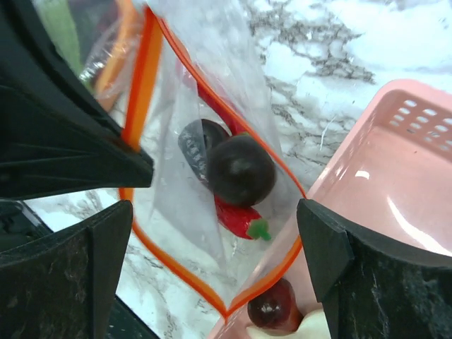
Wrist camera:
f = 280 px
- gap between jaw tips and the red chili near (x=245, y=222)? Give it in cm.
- Approximately 9.7 cm
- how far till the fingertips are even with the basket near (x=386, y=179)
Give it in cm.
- Approximately 8.1 cm
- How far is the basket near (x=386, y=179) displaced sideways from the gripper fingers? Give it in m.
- Right by 0.163 m
